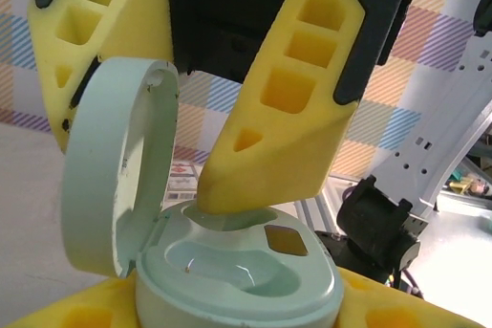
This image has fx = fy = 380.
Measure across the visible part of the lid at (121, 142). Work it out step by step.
Physical span ~ 4.1 cm
Opposite edges: (95, 273), (138, 59)
Apparent span = sqrt((138 - 95)**2 + (273 - 59)**2) = 218 px
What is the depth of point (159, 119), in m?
0.09
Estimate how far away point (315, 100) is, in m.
0.08
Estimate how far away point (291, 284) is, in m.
0.07
